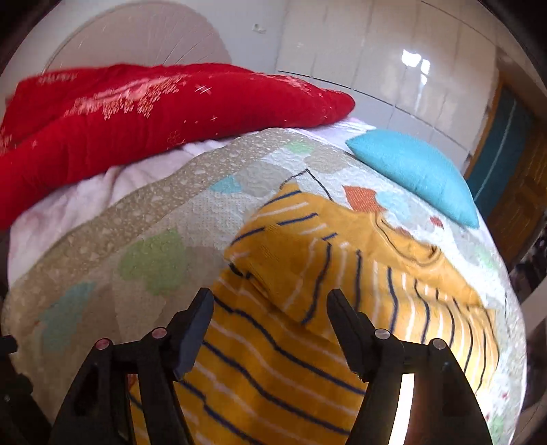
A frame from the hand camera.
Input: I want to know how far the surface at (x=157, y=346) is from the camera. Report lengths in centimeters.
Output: Depth: 6.3 cm.
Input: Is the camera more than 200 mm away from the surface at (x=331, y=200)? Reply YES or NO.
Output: YES
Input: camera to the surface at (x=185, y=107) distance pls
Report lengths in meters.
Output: 0.358 m, roughly.
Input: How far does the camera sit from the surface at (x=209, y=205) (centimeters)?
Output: It's 29.2 cm away.
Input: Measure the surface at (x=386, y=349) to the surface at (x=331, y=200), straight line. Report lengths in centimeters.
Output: 33.2 cm
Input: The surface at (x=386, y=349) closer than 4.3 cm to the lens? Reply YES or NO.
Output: NO
